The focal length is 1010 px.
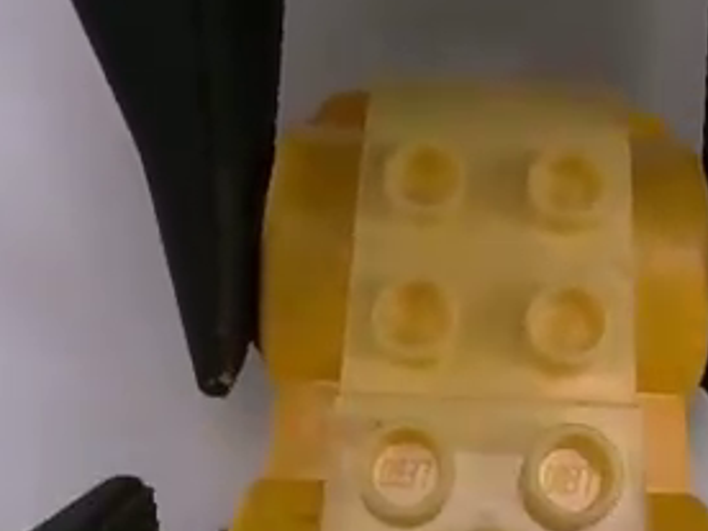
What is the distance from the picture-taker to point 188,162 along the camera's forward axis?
109 mm

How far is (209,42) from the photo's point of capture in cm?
10.2

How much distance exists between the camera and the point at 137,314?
0.154 meters

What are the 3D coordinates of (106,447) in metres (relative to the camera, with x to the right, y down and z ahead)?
(-0.033, 0.025, 0.148)

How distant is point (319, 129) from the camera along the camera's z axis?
0.126 m

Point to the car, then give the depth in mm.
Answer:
(486,501), 101 mm

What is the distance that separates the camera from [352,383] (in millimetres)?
107

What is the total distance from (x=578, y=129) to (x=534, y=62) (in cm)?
5.6

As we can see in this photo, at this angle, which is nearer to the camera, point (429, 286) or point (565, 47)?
point (429, 286)

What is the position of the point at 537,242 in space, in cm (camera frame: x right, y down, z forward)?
(2.0, -0.3, 11.0)

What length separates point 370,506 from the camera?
0.102 metres

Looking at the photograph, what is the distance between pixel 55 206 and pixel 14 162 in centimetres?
1.0

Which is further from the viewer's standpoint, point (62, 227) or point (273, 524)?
point (62, 227)

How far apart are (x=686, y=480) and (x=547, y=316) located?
27 mm

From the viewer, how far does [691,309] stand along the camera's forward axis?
0.114 meters

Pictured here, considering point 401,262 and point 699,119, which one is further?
point 699,119

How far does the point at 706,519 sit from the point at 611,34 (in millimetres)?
90

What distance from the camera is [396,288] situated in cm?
10.9
